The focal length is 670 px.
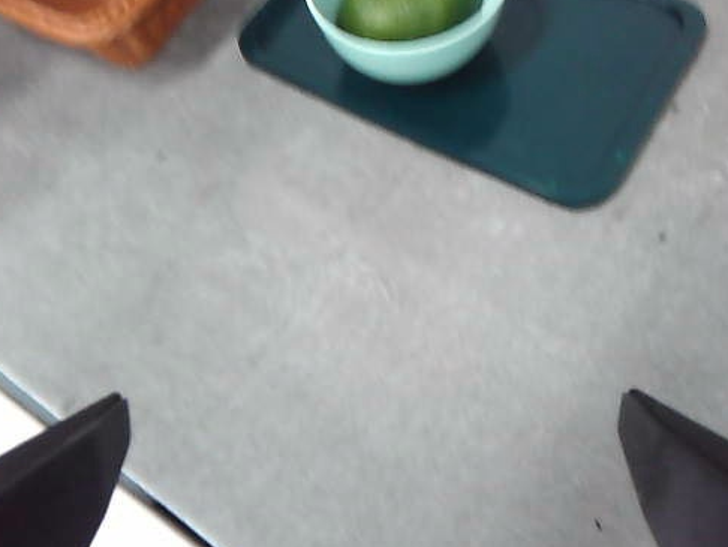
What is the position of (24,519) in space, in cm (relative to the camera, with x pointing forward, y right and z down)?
(9.4, -4.6, 3.3)

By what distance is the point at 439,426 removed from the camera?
0.34 m

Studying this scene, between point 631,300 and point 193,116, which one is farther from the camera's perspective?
point 193,116

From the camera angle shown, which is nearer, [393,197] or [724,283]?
[724,283]

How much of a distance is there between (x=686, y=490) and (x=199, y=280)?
12.66 inches

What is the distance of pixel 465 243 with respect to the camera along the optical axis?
374 mm

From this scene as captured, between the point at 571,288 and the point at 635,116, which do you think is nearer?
the point at 571,288

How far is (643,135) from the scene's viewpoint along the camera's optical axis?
14.81 inches

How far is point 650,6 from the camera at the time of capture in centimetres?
41.6

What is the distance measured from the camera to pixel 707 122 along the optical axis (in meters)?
0.38

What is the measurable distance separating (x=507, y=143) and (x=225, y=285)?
18.3 centimetres

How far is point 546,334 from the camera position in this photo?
1.135ft

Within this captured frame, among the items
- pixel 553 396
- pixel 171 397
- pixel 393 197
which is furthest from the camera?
pixel 393 197

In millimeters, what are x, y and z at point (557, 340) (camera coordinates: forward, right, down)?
(344, 99, 34)

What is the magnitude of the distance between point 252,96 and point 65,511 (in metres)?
0.37

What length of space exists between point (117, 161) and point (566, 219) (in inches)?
10.99

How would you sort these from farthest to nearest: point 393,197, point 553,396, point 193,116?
1. point 193,116
2. point 393,197
3. point 553,396

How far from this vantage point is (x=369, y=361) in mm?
354

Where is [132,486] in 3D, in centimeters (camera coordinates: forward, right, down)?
(34.8, -11.7, 10.7)

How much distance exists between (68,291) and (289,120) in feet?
0.55

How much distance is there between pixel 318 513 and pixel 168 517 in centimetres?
7.6

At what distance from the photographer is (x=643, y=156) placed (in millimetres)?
379

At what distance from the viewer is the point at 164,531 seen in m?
0.34
